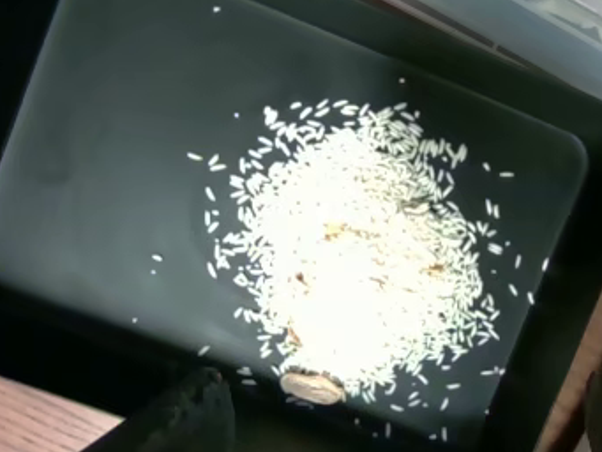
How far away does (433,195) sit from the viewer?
10.14 inches

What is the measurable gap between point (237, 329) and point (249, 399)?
0.109 ft

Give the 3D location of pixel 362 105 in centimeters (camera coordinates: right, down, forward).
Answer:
(2.8, -5.5, 25.7)

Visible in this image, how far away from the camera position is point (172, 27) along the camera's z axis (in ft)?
0.860

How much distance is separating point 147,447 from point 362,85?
0.672ft

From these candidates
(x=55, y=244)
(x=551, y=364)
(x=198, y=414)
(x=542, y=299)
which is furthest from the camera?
(x=55, y=244)

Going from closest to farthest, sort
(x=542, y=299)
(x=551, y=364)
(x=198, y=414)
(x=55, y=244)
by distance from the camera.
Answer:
(x=198, y=414) → (x=551, y=364) → (x=542, y=299) → (x=55, y=244)

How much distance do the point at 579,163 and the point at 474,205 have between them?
0.054m

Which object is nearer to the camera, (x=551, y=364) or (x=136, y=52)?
(x=551, y=364)

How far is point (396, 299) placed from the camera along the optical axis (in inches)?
10.43

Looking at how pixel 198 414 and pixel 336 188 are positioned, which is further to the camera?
pixel 336 188

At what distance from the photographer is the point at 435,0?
0.784 ft

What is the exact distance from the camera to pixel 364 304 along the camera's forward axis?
0.875 ft

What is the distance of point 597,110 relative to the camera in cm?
21.9

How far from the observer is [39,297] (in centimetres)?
28.4

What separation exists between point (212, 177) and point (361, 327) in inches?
3.78

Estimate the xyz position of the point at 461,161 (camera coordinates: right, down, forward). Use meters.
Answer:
(0.074, -0.030, 0.255)

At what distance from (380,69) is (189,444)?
0.200 metres

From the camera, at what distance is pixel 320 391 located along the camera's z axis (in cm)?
27.4

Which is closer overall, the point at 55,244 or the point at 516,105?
the point at 516,105

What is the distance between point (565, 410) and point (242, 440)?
0.153 m

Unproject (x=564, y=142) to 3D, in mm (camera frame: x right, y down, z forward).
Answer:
(122, -39, 249)

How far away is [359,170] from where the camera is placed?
26.0 centimetres
